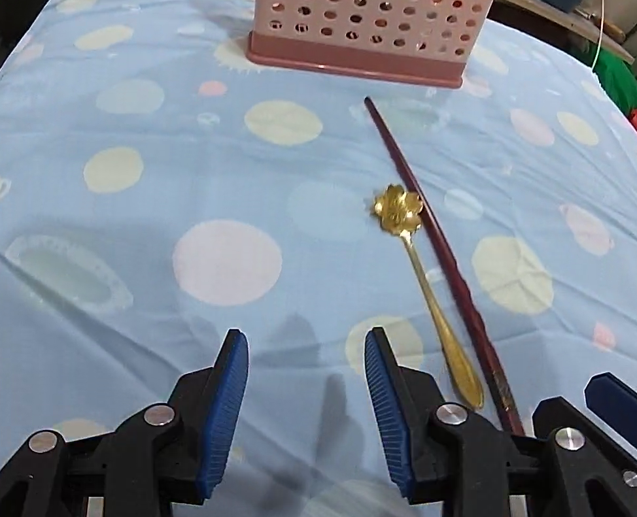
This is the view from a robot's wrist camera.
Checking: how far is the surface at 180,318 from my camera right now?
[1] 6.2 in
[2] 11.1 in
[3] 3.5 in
1
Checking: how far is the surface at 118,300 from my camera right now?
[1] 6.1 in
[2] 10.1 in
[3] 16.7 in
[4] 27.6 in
1
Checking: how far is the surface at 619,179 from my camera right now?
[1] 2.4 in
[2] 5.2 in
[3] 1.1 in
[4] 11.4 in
4
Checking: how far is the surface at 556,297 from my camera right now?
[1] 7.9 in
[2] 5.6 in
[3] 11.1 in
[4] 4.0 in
1
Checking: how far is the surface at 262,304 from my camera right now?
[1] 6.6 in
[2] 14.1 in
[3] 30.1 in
1
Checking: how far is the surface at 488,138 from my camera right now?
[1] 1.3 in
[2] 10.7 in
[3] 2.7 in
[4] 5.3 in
2
